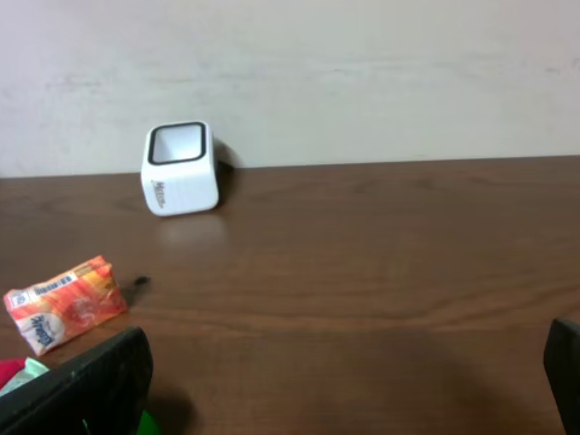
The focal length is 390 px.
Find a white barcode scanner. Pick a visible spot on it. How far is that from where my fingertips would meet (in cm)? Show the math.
Where the fingertips would meet: at (340, 359), depth ~ 9.5 cm
White barcode scanner: at (179, 157), depth ~ 49.9 cm
Ahead = object depth - fingertip depth = 49.9 - 9.5 = 40.4 cm
Right of the fingertips ~ -20.6 cm
Down from the fingertips ~ -10.9 cm
Total distance = sqrt(ahead**2 + right**2 + down**2) = sqrt(40.4**2 + (-20.6)**2 + (-10.9)**2) = 46.6 cm
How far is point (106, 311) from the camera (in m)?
0.33
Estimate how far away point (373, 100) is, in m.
0.55
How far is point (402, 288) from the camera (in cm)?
35.5
